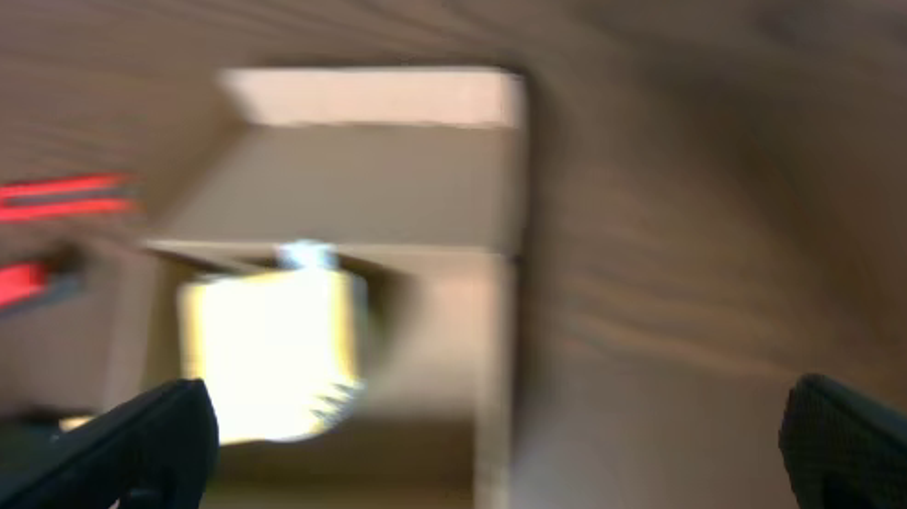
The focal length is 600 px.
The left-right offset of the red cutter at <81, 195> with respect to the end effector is 30 cm to the left.
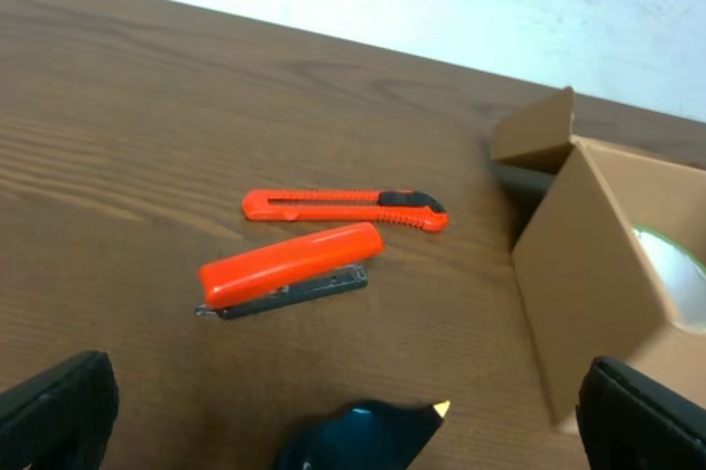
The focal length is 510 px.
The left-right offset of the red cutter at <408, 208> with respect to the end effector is 5 cm to the right.
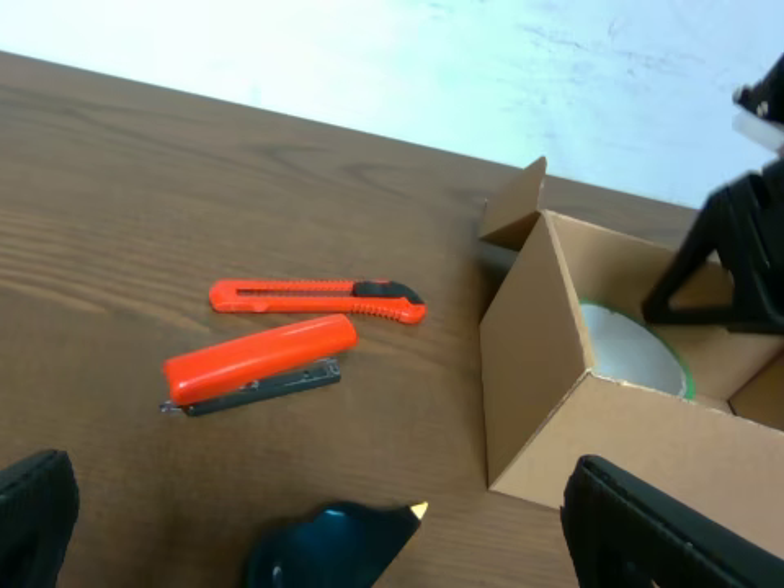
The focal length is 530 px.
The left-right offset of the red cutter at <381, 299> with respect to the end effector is 4 cm to the right.
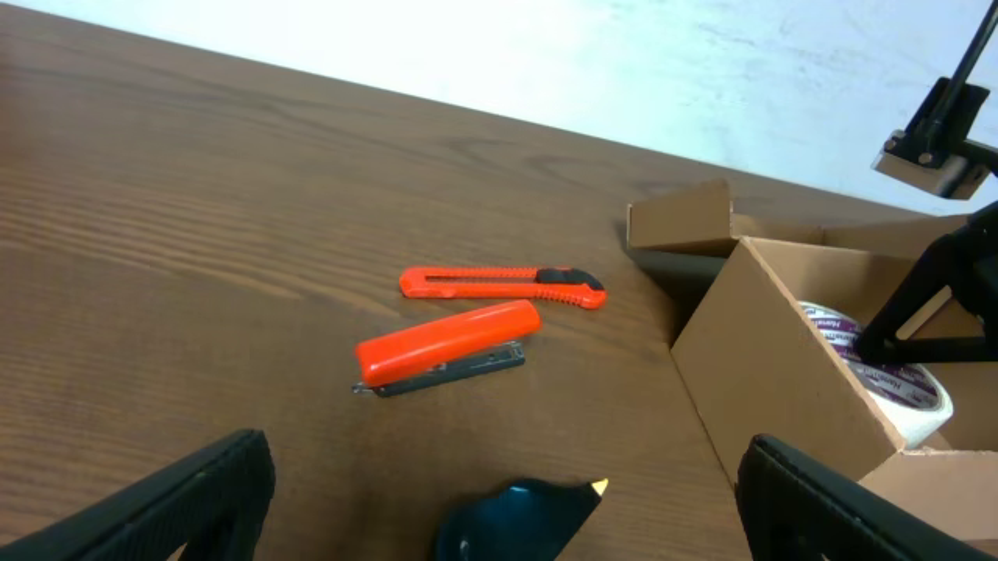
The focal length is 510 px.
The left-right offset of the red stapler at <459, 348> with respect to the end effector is 2 cm to the left.
